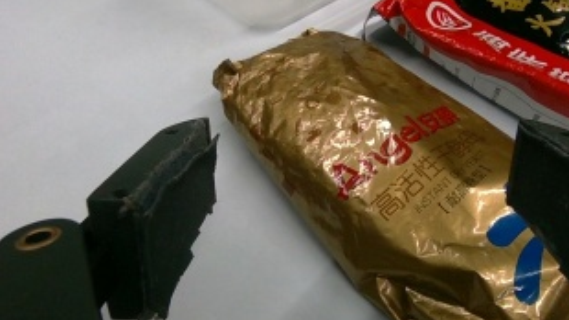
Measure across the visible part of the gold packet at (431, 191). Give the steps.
Physical span ≈ 8.5 cm
Opposite edges: (340, 262), (505, 134)
Apparent span = √((505 - 340)² + (262 - 134)²) = 209 px
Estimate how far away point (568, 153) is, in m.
0.076
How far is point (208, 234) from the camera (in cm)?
15.6
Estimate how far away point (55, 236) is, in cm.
6.3
